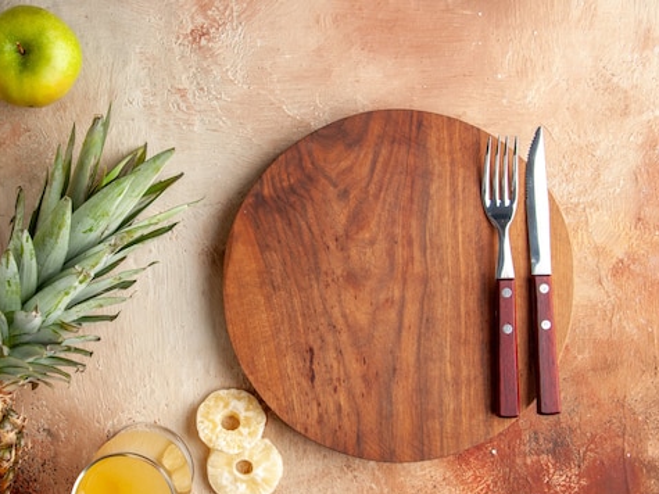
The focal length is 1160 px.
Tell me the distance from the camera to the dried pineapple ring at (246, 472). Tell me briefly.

About 87.6 cm from the camera.

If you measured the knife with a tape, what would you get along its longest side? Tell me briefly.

Somewhere around 20.4 cm.

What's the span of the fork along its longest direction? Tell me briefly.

Estimated 20.0 cm.

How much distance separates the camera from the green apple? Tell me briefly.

Roughly 83.1 cm from the viewpoint.

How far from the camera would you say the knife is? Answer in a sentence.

It's roughly 84.2 cm from the lens.

